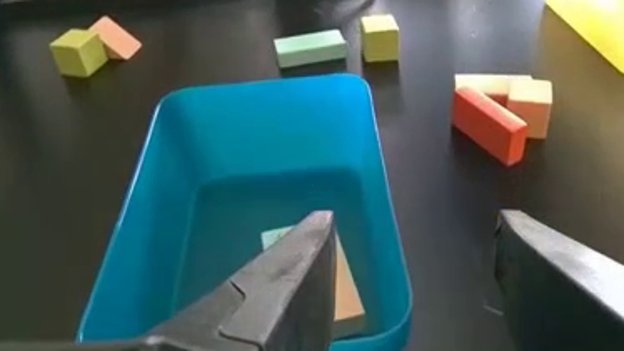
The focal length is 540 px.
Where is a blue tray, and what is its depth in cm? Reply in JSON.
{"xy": [262, 154], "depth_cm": 36.3}
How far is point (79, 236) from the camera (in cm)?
33.1
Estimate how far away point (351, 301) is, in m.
0.274
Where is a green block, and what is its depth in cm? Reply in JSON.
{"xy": [80, 55], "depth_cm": 46.8}
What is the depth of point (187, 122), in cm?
34.0
